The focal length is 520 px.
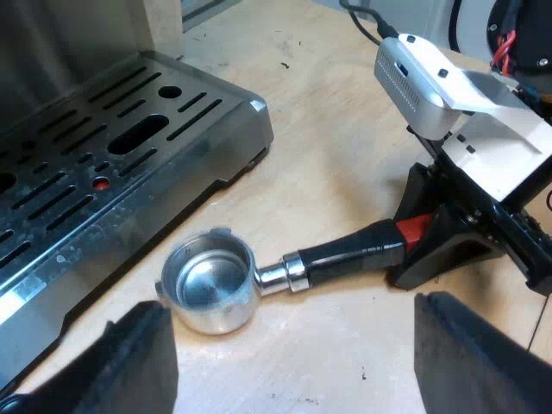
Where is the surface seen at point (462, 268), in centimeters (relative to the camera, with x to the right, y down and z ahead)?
(13.5, 3.7, 39.4)

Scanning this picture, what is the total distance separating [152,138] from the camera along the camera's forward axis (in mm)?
386

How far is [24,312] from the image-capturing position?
0.29 metres

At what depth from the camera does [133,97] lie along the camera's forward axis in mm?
418

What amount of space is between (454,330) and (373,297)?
0.912 ft

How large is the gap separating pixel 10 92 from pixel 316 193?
24.1cm

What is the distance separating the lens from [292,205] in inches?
16.88

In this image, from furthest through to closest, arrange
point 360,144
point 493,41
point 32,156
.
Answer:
point 360,144
point 32,156
point 493,41

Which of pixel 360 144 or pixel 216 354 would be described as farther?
pixel 360 144

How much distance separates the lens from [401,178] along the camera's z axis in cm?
46.2

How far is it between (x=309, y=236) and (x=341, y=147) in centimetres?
12.0

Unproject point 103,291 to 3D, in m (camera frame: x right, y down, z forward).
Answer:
(-0.122, 0.048, 0.358)

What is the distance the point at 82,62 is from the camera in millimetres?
416

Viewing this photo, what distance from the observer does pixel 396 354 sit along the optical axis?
34.1 centimetres

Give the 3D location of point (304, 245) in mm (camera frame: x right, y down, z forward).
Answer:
(17, 20, 400)

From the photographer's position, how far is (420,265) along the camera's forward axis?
0.35 meters

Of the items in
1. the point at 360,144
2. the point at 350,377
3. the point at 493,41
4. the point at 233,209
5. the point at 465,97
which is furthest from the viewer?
the point at 360,144

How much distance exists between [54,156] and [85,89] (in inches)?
3.27

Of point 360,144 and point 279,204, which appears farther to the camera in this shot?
point 360,144

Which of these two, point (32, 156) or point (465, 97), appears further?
point (32, 156)

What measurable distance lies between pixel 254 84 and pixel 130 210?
0.26 m

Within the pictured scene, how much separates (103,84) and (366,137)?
23.8 centimetres

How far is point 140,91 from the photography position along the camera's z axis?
0.42 metres
